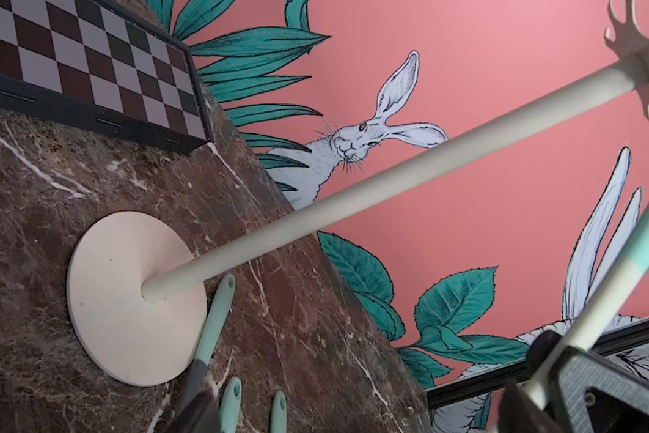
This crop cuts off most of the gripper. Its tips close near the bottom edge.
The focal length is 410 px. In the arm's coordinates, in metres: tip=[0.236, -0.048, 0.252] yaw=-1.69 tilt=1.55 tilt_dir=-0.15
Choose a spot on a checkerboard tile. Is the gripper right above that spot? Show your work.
Checkerboard tile: pixel (46, 37)
Spot straight below the gripper: below the image
Error right in the image ≈ -0.133 m
Error up in the image ≈ 0.268 m
Image right, in the arm's axes = (cos(yaw), sin(yaw)) = (cos(-1.69), sin(-1.69)) = (-0.119, -0.993)
Image up, in the arm's axes = (-sin(yaw), cos(yaw)) = (0.993, -0.119)
Move = error right × image right + error up × image up = -0.133 × (-0.119, -0.993) + 0.268 × (0.993, -0.119) = (0.282, 0.100) m
New position = tip + move = (0.236, -0.048) + (0.282, 0.100) = (0.518, 0.052) m
Distance to move = √(0.282² + 0.100²) = 0.299 m
Lined up (within 0.02 m)? 0.299 ≥ 0.02, so no
